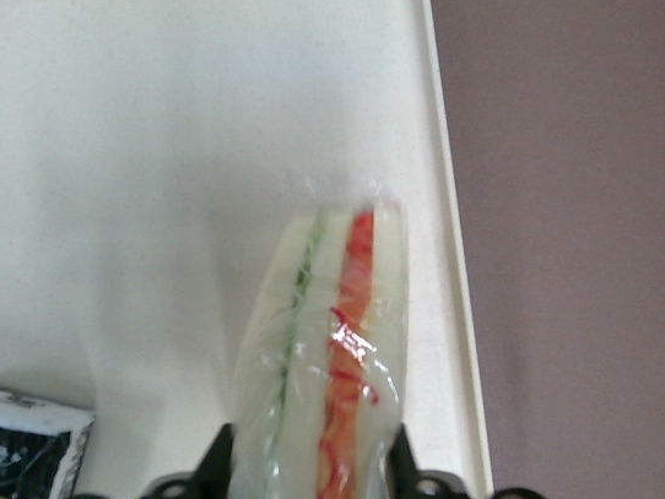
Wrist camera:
If I wanted my jaws lined up with the small black packet at (5, 468), how far would I slide sideways?
11.8 centimeters left
Please tell me how far I should go up or down in the gripper's own frame to center on the small black packet at (5, 468).
2.0 centimeters down
How much approach distance remains between the fingertips and the small black packet at (5, 468)?
1.8 centimeters
